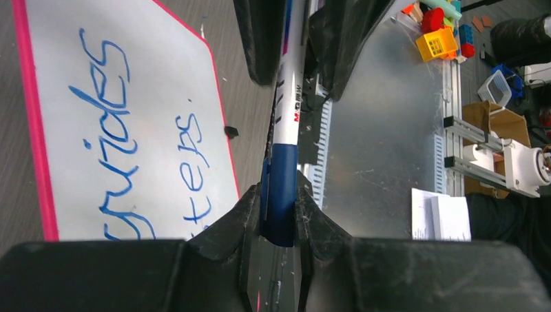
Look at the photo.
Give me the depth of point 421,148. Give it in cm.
Approximately 73.9 cm
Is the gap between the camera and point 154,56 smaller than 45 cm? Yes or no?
Yes
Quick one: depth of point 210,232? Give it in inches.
Approximately 3.4 in
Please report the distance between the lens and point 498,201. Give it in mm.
Approximately 928 mm
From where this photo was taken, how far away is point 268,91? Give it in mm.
Approximately 556 mm
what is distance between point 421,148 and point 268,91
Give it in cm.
Approximately 43.2 cm
